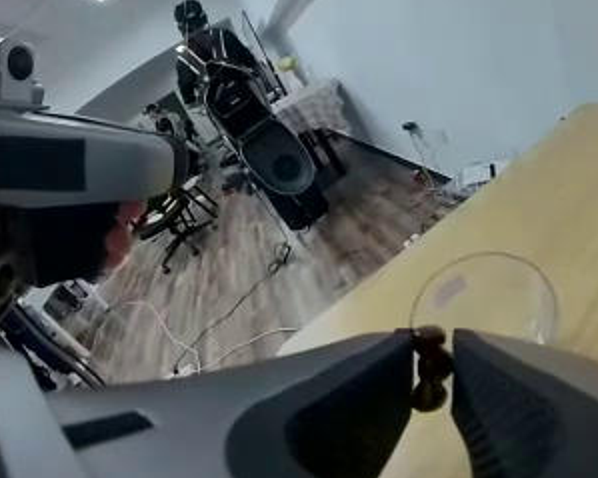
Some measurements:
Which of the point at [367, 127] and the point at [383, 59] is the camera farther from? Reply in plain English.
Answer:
Between the point at [367, 127] and the point at [383, 59], the object deeper in the scene is the point at [367, 127].
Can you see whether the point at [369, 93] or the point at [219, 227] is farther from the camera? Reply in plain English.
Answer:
As for the point at [369, 93] and the point at [219, 227], the farther away is the point at [219, 227].
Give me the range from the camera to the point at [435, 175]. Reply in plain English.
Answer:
In this image, the depth of the point at [435, 175] is roughly 1.65 metres.
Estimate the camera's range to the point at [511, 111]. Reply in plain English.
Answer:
By my estimate, the point at [511, 111] is 0.75 metres from the camera.
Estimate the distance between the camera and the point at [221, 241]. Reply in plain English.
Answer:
In camera coordinates, the point at [221, 241] has a depth of 3.01 metres.
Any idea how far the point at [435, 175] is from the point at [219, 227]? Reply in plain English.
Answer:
The direct distance between the point at [435, 175] and the point at [219, 227] works out to 2.31 metres.
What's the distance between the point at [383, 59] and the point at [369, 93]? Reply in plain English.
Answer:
The point at [383, 59] and the point at [369, 93] are 0.45 metres apart.
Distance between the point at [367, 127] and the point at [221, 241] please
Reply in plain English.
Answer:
Measured point to point, the point at [367, 127] and the point at [221, 241] are 1.69 metres apart.
